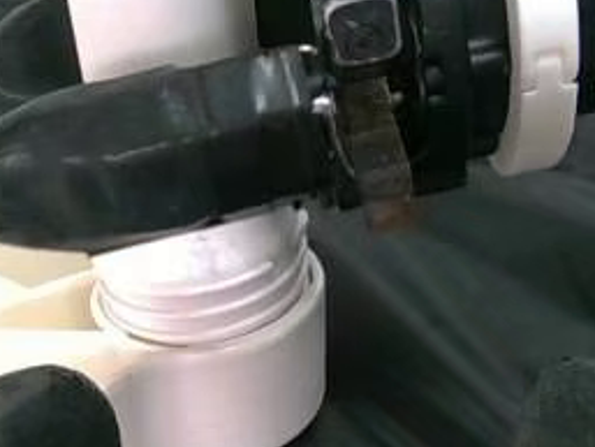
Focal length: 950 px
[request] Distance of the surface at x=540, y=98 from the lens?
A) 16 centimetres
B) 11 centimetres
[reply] A) 16 centimetres
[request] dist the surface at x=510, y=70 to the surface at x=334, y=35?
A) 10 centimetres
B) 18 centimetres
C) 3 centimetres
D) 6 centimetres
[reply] C) 3 centimetres
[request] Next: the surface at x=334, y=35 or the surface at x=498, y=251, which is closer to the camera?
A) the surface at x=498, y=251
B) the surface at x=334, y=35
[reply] B) the surface at x=334, y=35
